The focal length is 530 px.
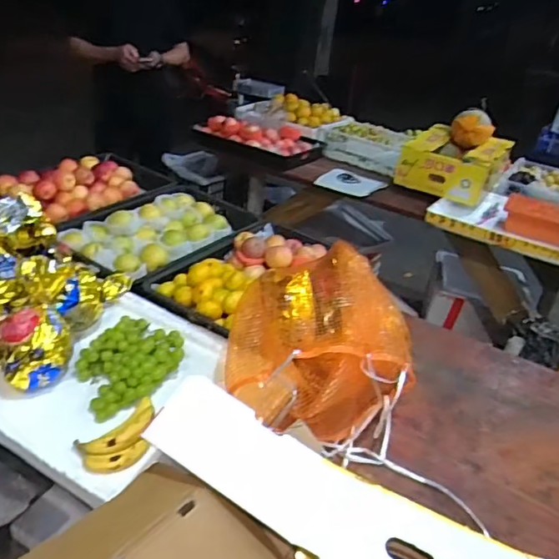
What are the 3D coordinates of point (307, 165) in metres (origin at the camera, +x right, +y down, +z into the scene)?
(0.133, -0.542, 2.535)

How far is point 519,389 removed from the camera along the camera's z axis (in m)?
1.283

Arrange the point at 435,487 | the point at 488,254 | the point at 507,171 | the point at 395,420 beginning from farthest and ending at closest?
the point at 507,171, the point at 488,254, the point at 395,420, the point at 435,487

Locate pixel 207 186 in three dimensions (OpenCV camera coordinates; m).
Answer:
(-0.380, -0.489, 2.805)

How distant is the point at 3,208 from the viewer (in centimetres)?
113.5

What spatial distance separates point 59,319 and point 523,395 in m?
1.054

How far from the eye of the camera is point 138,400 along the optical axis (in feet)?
3.301

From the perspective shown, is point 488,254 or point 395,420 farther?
point 488,254

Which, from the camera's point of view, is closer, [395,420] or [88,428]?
[88,428]

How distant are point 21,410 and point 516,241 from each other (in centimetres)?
152.6

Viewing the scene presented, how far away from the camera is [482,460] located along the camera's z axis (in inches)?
41.67

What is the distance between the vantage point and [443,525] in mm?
796

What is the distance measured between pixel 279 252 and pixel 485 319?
124.4 cm

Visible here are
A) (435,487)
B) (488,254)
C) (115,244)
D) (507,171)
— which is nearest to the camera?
(435,487)

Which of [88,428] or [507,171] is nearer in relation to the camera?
[88,428]

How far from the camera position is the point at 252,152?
2517 millimetres

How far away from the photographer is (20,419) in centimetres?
97.3

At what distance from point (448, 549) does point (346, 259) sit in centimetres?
57.3

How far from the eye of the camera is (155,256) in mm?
1463

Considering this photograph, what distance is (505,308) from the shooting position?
2.112 meters

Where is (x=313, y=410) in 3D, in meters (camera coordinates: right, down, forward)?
(0.058, 0.225, 0.914)

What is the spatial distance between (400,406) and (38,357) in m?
0.728

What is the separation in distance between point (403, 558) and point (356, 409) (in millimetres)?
300
